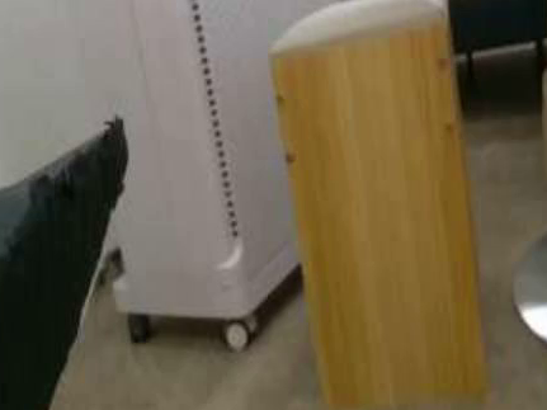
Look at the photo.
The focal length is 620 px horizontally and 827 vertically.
Seen from the camera, the spot at pixel column 434, row 254 lies at a depth of 32.2in.
Relative to the camera, the spot at pixel column 503, row 229 sits at a depth of 50.3in.
The Euclidean distance from the spot at pixel column 503, row 229 to the spot at pixel column 208, row 194 measures 24.8in.
From the viewpoint of this photo, the spot at pixel column 255, row 243 is 45.8in away.
